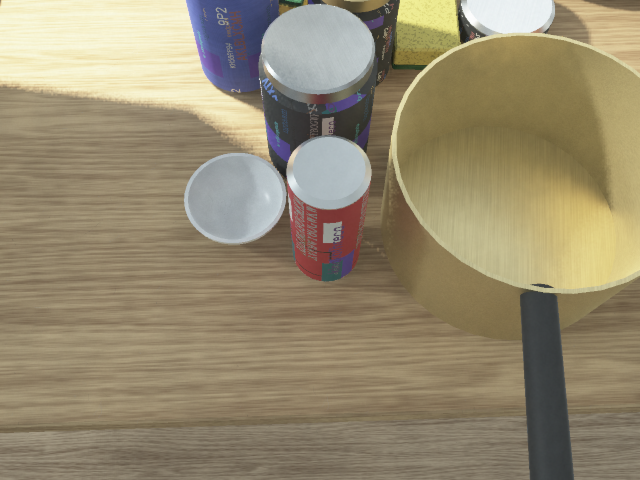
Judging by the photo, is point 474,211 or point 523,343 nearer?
point 523,343

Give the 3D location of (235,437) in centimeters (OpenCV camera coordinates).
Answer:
(-17.1, 39.9, 131.3)

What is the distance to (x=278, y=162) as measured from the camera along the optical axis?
1.742 feet

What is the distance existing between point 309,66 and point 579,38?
0.318 metres

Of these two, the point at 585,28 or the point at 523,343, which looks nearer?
the point at 523,343

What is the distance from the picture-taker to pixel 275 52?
441 mm

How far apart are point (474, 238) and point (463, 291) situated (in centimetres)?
10.3

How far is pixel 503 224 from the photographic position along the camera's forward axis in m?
0.530

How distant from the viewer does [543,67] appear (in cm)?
49.5

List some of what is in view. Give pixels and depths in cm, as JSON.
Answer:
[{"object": "jar", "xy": [316, 79], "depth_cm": 43.2}, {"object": "bowl", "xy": [235, 198], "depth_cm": 53.8}]

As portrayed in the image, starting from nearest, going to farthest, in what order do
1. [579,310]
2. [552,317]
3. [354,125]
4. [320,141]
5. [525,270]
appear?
[552,317] → [320,141] → [579,310] → [354,125] → [525,270]

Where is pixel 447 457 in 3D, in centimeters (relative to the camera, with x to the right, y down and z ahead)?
(25.5, 43.5, 130.0)

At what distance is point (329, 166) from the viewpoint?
0.401m

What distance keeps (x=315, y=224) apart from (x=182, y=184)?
0.177 meters

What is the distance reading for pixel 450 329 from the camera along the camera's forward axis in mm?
498

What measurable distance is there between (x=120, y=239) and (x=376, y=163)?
222 millimetres

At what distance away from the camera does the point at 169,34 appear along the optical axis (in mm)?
613

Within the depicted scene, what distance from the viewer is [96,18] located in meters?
0.621
